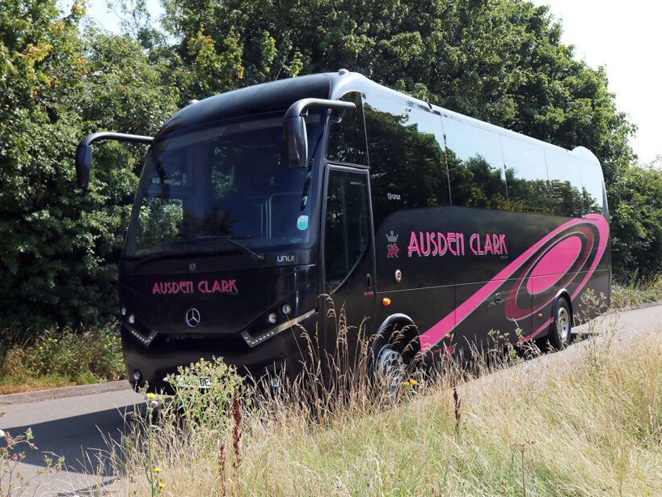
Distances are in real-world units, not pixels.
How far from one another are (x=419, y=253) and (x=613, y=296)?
16130mm

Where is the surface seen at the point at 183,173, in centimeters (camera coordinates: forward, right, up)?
(658, -154, 78)

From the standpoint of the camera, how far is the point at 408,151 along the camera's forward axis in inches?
289

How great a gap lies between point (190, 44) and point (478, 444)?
534 inches

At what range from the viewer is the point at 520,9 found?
81.7ft

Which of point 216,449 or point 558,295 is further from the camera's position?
point 558,295

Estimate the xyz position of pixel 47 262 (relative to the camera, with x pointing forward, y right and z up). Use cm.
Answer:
(1033, -465, -23)

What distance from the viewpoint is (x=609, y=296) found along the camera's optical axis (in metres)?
13.4

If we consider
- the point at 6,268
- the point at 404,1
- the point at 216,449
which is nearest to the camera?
the point at 216,449

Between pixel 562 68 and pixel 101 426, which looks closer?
pixel 101 426

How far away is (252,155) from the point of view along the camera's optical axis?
6.12 m

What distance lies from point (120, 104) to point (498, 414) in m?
9.41

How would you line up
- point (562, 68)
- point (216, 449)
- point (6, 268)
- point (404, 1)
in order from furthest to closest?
1. point (562, 68)
2. point (404, 1)
3. point (6, 268)
4. point (216, 449)

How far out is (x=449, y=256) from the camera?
25.7 feet

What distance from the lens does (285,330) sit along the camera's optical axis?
553 centimetres

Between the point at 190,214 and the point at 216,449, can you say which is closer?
the point at 216,449

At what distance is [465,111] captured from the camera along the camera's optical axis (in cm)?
1997

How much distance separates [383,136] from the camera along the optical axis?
6.89 metres

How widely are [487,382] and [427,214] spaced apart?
2346mm

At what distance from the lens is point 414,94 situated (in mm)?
18602

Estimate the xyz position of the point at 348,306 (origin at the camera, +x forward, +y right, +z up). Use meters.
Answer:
(6.01, 0.17, -0.55)

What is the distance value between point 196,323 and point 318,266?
128 centimetres

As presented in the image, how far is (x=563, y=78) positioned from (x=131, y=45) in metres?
17.2
